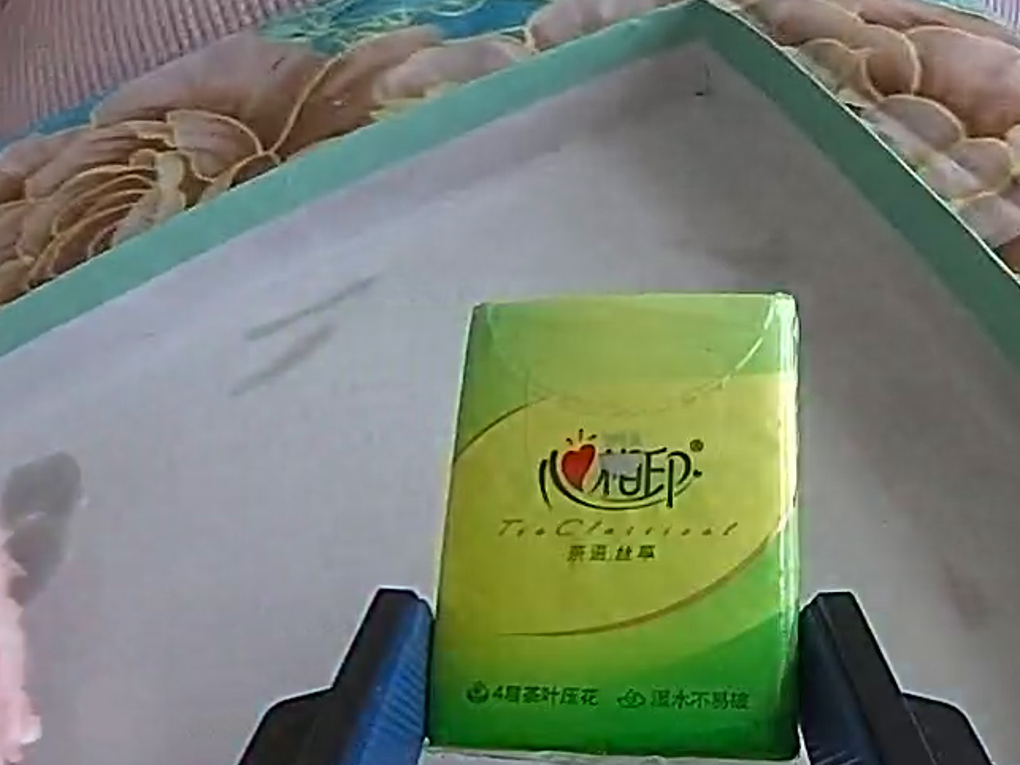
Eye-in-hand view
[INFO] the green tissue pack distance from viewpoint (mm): 120
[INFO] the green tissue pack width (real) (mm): 44
